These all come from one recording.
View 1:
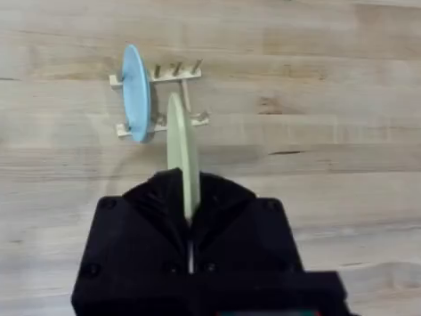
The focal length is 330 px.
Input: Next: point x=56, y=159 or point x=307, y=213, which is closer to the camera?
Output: Point x=56, y=159
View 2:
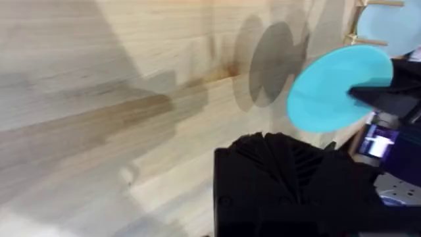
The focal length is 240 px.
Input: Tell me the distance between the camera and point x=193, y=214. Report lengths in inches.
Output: Approximately 13.1 in
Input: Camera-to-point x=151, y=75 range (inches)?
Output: Approximately 7.7 in
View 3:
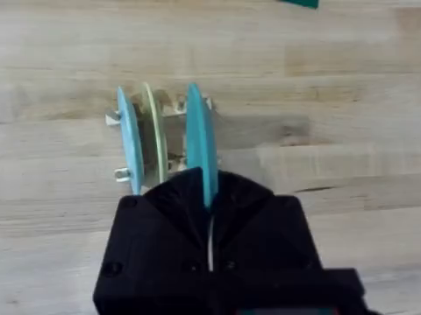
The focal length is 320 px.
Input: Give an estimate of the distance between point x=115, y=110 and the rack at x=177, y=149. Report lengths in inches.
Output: Approximately 3.5 in
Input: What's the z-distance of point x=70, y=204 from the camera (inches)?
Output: Approximately 15.0 in
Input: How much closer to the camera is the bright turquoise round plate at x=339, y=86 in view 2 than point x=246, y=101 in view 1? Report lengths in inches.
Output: 8.8 in
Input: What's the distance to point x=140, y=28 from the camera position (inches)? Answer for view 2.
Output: Approximately 6.8 in
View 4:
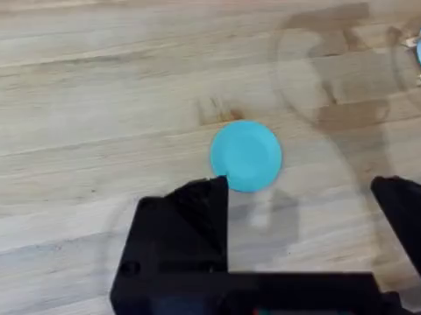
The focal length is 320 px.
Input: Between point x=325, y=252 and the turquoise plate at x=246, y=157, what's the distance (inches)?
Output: Approximately 7.8 in
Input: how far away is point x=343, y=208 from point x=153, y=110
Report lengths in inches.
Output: Approximately 13.7 in
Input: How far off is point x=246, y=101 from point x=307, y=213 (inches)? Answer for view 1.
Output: Approximately 7.5 in
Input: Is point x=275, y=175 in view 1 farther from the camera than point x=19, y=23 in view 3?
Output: Yes
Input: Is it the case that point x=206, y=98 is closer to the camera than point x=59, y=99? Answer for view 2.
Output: No
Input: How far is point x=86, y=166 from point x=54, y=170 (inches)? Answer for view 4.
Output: Approximately 1.8 in
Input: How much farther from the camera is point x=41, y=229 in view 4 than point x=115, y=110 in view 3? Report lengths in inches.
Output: 3.7 in
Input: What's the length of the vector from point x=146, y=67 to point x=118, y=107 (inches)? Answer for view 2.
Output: Approximately 1.5 in
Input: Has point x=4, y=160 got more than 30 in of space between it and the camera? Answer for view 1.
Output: No
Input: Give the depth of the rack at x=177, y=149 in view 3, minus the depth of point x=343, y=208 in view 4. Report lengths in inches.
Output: -4.6 in
